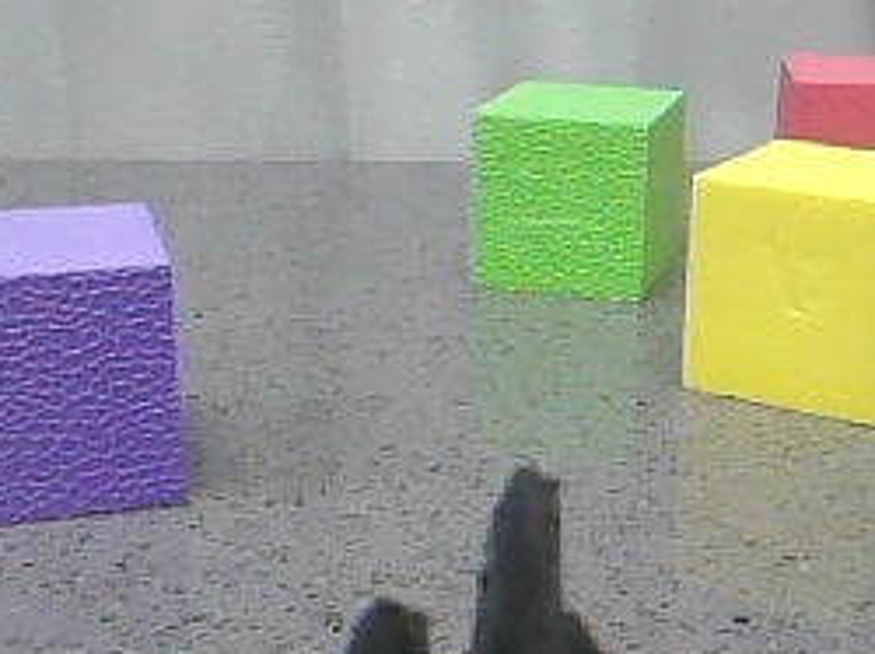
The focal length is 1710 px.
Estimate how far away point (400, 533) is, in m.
0.392
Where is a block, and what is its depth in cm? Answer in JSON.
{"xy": [33, 313], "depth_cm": 38.2}
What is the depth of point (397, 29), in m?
0.740
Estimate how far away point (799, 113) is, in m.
0.618
